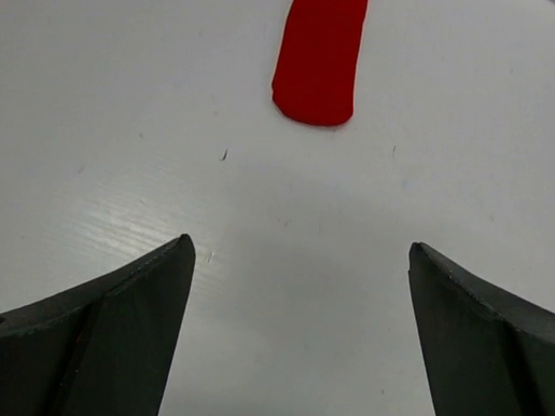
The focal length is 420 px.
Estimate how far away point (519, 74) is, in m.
0.503
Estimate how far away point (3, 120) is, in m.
0.319
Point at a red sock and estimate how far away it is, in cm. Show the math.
Pixel: (313, 84)
Endpoints: (286, 23), (361, 34)
Size in pixels = √((361 - 286)² + (34 - 23)²) = 76 px
Physical size ≈ 7.9 cm
Depth = focal length × physical size / size in pixels = 420 × 7.9 / 76 = 43.7 cm
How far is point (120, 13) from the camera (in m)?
0.369
